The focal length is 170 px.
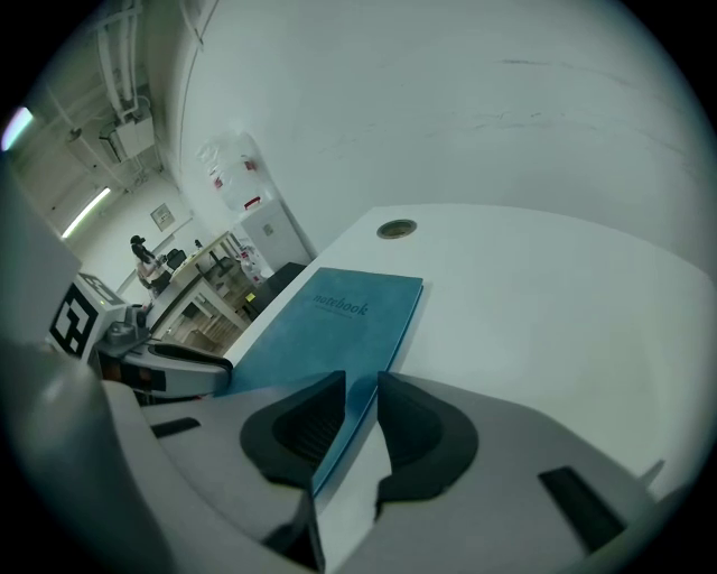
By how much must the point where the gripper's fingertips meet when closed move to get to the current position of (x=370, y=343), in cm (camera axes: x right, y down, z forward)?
(1.5, -0.9, 2.1)

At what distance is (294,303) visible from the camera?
0.197 meters

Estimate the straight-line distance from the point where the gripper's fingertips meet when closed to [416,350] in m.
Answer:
0.053

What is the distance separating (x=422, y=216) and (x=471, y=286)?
183mm

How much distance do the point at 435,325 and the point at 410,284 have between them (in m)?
0.047

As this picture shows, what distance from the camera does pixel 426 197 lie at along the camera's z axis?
48.5 cm

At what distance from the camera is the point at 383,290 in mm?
165

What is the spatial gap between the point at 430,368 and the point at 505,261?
0.146 m

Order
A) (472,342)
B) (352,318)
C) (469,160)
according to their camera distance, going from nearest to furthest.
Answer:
(472,342), (352,318), (469,160)

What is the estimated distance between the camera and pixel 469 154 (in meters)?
0.328

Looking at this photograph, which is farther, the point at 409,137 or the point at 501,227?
the point at 409,137

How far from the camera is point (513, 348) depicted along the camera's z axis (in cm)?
9.6

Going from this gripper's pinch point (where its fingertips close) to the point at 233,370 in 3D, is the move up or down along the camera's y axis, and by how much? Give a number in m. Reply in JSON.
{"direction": "down", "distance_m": 0.038}

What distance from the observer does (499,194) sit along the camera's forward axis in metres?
0.350

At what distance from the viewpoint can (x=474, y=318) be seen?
0.124m

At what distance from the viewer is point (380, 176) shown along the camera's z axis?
51.9cm

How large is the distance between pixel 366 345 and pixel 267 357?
0.102 metres

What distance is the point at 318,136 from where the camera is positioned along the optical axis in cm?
51.3

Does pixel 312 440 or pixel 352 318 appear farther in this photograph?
pixel 352 318

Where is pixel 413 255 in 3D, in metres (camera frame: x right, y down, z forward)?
(0.069, -0.041, 0.209)

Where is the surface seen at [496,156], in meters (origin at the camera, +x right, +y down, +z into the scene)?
(0.343, -0.329, 0.291)

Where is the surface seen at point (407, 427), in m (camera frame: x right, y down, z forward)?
(0.024, 0.073, 0.071)

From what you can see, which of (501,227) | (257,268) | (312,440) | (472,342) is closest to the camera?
(312,440)

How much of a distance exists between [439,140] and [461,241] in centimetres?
37.6

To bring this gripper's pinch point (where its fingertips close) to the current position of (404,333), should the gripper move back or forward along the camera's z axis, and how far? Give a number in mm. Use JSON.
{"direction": "forward", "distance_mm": 25}

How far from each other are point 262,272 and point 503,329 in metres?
1.300

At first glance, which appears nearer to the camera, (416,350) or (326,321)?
(416,350)
